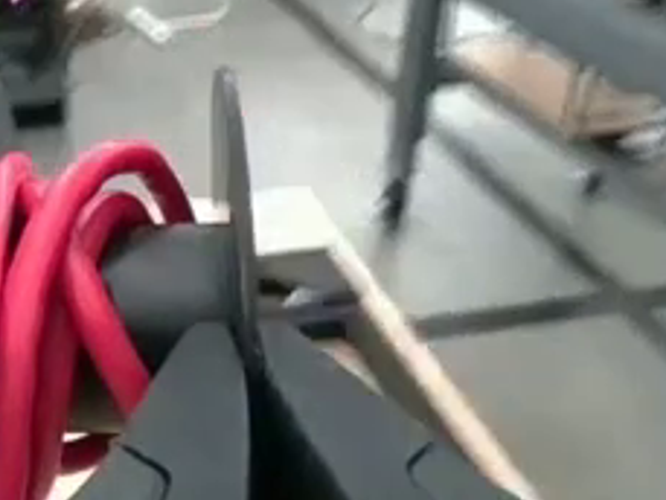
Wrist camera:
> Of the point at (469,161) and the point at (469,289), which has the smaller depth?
The point at (469,289)
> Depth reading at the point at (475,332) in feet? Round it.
6 ft
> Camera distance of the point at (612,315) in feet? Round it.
7 ft
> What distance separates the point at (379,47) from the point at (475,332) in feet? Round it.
5 ft
